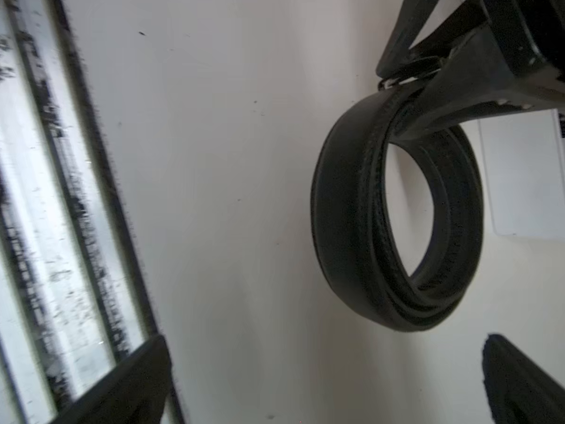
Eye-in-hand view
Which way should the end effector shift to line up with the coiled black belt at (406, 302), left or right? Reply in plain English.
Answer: Measured against the claw, the coiled black belt at (406, 302) lies right.
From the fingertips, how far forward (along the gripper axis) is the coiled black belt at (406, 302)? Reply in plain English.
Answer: Moving straight along its axis, the tool tip reaches the level of the coiled black belt at (406, 302) after 4.5 centimeters.
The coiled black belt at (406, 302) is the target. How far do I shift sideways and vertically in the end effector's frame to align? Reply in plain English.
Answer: Aligning the claw with the coiled black belt at (406, 302) in gripper coordinates takes 3.9 centimeters to the right and 2.7 centimeters down.
